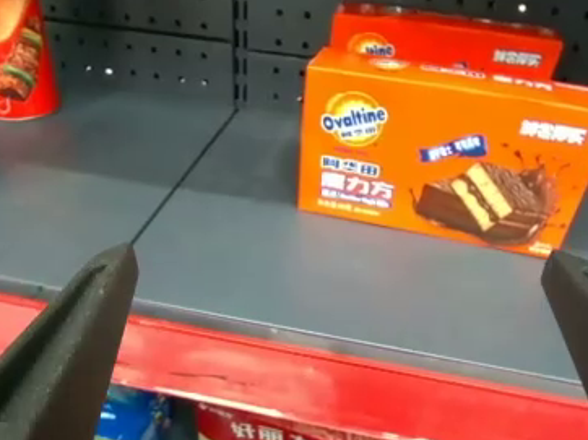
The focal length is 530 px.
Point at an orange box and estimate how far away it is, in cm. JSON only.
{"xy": [450, 151], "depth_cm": 32.0}
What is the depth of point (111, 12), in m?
0.483
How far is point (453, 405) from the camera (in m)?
0.269
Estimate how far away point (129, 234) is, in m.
0.336
